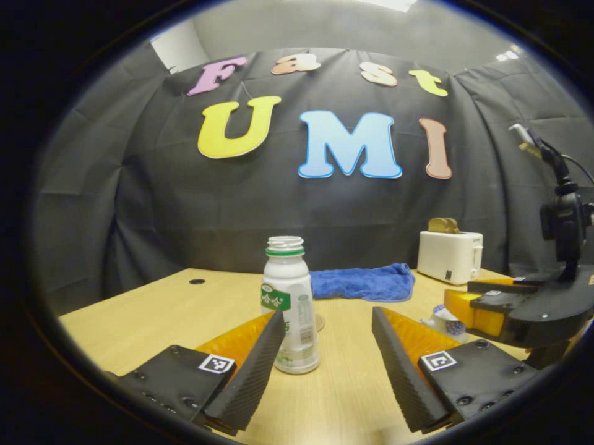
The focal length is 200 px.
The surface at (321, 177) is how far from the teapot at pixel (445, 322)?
A string stretched from the teapot at pixel (445, 322) to the surface at (321, 177) would measure 58.1 cm.

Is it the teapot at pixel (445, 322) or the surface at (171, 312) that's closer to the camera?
Of the teapot at pixel (445, 322) and the surface at (171, 312), the camera is closer to the teapot at pixel (445, 322).

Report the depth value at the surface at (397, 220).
The camera depth at the surface at (397, 220) is 62.2 cm.

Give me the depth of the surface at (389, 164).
Measured from the camera, the surface at (389, 164) is 62.3 cm away.

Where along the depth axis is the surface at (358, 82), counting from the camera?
The surface at (358, 82) is at a depth of 64.2 cm.

